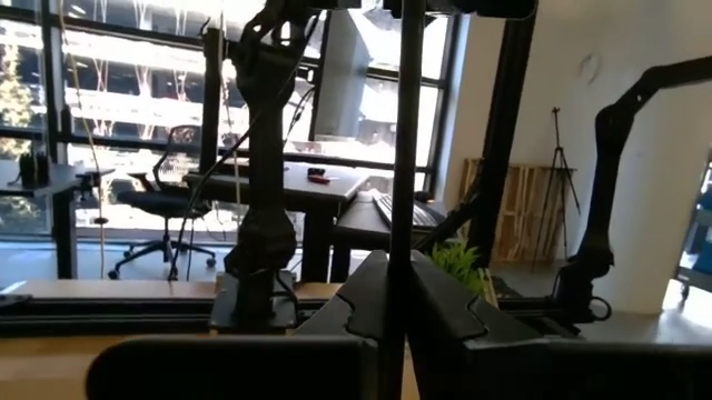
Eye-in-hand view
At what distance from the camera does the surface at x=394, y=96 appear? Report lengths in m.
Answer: Roughly 3.325 m.
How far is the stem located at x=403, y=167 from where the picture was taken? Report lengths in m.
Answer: Roughly 0.096 m.
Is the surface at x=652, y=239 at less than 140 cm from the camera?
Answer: No.
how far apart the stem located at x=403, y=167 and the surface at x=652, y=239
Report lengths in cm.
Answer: Roughly 370.7 cm.
